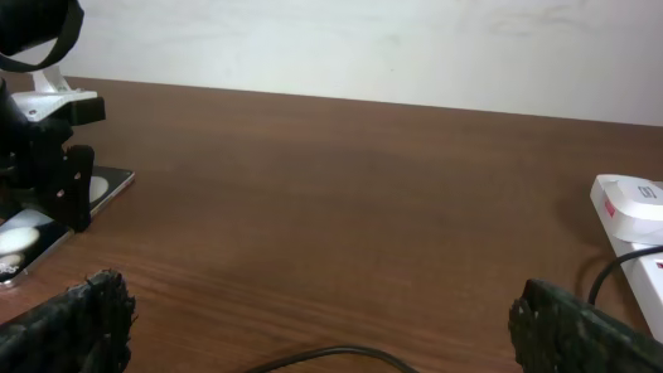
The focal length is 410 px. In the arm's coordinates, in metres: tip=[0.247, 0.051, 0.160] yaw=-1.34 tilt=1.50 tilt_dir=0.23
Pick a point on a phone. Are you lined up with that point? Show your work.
Phone: at (23, 250)
Going straight down, the gripper lands: below the image
Gap right in the image ≈ -0.267 m
Gap up in the image ≈ 0.194 m
Image right, in the arm's axes = (cos(yaw), sin(yaw)) = (cos(-1.34), sin(-1.34)) = (0.229, -0.973)
Image up, in the arm's axes = (-sin(yaw), cos(yaw)) = (0.973, 0.229)
Move = gap right · image right + gap up · image up = -0.267 · (0.229, -0.973) + 0.194 · (0.973, 0.229) = (0.128, 0.304) m
Target = tip + move = (0.247, 0.051) + (0.128, 0.304) = (0.375, 0.355) m
Length of the move = √(0.128² + 0.304²) = 0.330 m
Lined up (within 0.02 m)? 0.330 ≥ 0.02, so no
